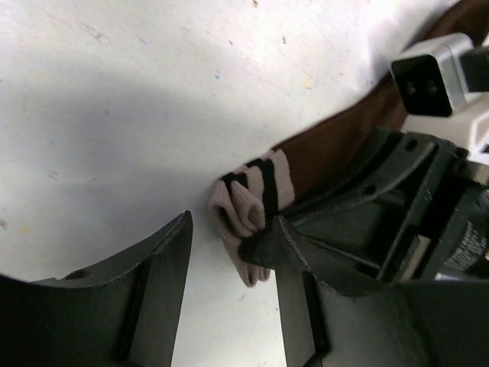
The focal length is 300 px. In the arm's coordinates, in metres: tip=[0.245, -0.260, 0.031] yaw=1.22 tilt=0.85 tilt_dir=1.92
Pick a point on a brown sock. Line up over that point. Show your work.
Brown sock: at (263, 186)
Going straight down, the gripper lands at: (215, 211)
Gap right in the picture ≈ 0.034 m
Gap up in the picture ≈ 0.006 m
Picture right, in the arm's axes = (cos(yaw), sin(yaw)) = (cos(1.22), sin(1.22)) = (0.344, 0.939)
Picture up, in the arm's axes = (-sin(yaw), cos(yaw)) = (-0.939, 0.344)
Move = gap right · picture right + gap up · picture up = 0.034 · (0.344, 0.939) + 0.006 · (-0.939, 0.344) = (0.006, 0.034) m
New position = tip + move = (0.245, -0.260) + (0.006, 0.034) = (0.251, -0.226) m
Length of the move = √(0.006² + 0.034²) = 0.035 m
Already lined up (within 0.02 m)? 0.035 ≥ 0.02, so no
